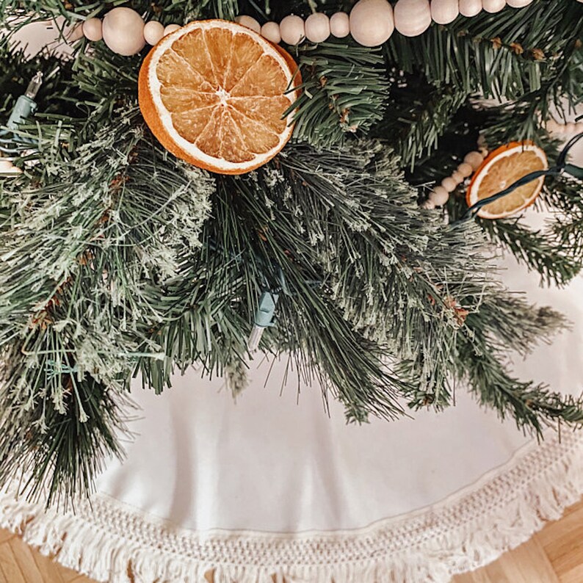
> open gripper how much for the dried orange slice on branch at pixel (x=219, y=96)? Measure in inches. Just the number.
2.6
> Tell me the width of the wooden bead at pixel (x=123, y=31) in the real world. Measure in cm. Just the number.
2.0
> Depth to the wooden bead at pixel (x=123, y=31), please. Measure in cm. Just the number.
37.5
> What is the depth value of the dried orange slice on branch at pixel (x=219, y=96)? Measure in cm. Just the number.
38.4
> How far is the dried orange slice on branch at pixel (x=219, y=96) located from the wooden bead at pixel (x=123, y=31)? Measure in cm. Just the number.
4.6
